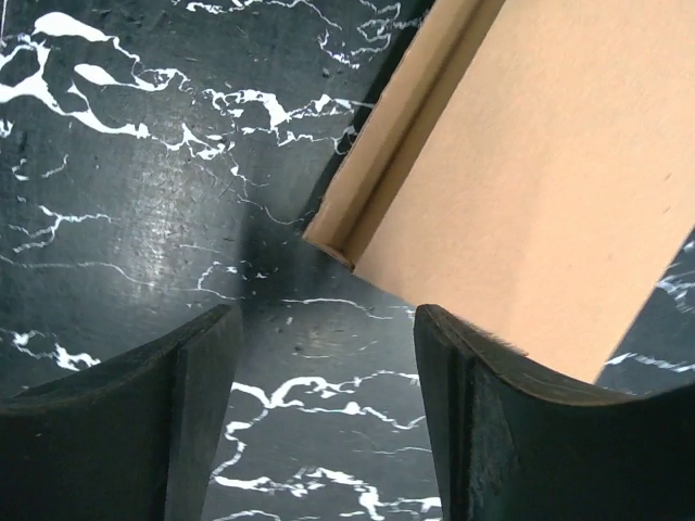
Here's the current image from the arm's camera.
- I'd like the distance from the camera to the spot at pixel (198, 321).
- 12.4cm
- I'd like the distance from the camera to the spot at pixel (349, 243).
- 18.6cm
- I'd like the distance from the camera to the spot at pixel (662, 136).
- 18.0cm
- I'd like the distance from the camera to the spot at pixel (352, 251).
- 18.0cm
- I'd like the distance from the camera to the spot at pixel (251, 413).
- 21.1cm
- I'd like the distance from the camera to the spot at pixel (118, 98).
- 17.5cm
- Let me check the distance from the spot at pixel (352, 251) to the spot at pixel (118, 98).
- 11.5cm
